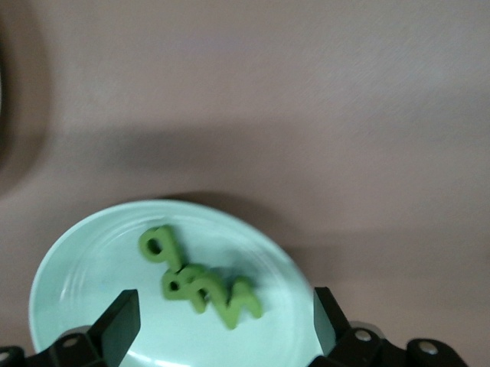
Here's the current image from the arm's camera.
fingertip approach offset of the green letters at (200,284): 3 centimeters
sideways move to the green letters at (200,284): 2 centimeters to the left
